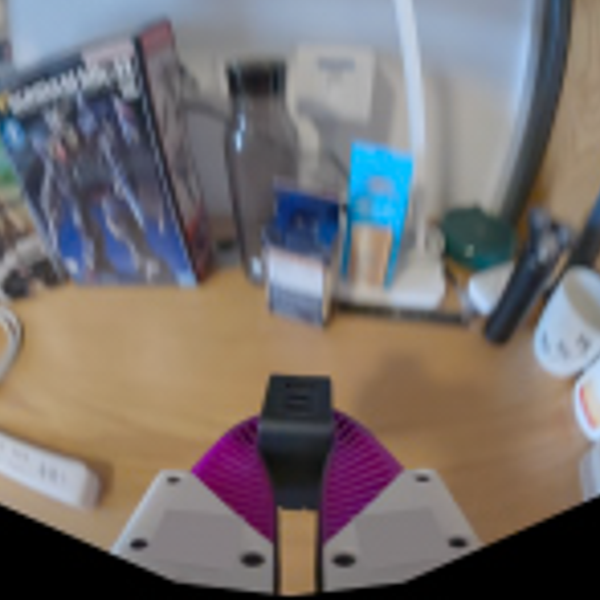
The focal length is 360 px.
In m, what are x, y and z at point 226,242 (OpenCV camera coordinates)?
(-0.102, -0.078, 0.483)

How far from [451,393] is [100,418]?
35.6cm

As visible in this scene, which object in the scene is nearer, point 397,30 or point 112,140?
point 112,140

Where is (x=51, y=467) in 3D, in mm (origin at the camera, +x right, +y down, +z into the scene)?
(-229, 163, 242)

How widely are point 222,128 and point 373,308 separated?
299 mm

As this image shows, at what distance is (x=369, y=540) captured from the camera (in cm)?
7.2

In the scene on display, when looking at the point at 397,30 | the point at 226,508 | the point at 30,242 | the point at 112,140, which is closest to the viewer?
the point at 226,508

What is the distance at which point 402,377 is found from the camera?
13.60 inches

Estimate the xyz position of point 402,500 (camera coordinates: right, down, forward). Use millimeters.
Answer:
(29, 58, 88)

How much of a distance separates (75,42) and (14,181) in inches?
8.41

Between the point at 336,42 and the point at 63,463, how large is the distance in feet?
1.783

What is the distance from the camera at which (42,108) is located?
0.732 ft

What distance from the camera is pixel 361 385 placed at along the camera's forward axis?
34.1 centimetres

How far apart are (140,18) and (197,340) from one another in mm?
410

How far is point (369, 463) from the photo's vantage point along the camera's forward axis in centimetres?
11.1

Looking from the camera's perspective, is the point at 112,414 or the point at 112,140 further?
the point at 112,414

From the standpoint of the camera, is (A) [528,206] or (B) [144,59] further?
(A) [528,206]

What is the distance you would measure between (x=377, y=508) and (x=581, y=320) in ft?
1.038

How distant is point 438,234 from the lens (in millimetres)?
424

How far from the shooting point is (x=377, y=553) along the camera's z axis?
6.6cm

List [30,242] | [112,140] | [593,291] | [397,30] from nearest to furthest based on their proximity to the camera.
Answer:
[112,140] → [593,291] → [397,30] → [30,242]

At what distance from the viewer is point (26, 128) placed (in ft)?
0.772

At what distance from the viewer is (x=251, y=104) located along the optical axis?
0.895 feet
